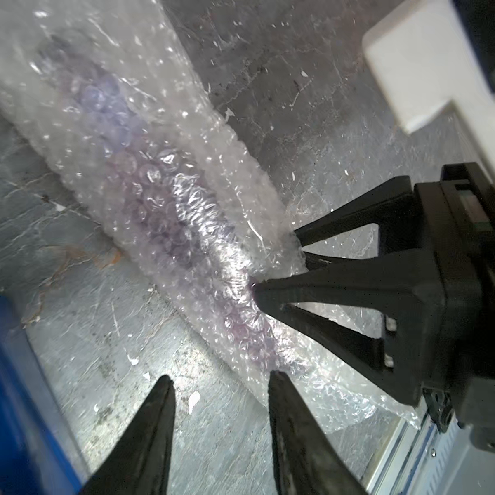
Sideways distance, fingertips to the purple bottle at (154, 193) (centimetres)? Count right as positive. Answer: -3
How far must the jaws travel forward to reach the level of the purple bottle at (154, 193) (centimetres)? Answer: 7
